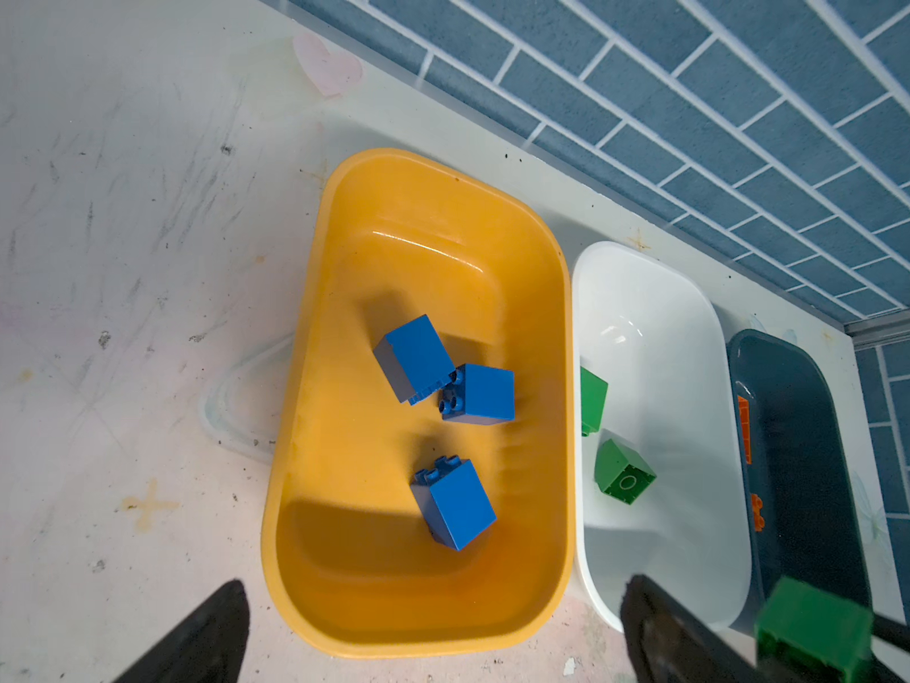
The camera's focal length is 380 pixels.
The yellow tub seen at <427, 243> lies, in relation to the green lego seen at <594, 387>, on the left side of it in the image.
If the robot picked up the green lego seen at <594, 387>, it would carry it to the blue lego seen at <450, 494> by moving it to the left in the frame.
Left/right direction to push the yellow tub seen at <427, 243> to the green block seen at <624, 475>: right.
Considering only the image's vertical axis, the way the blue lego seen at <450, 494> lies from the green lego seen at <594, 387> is down.
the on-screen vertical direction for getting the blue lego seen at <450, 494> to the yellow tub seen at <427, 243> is up
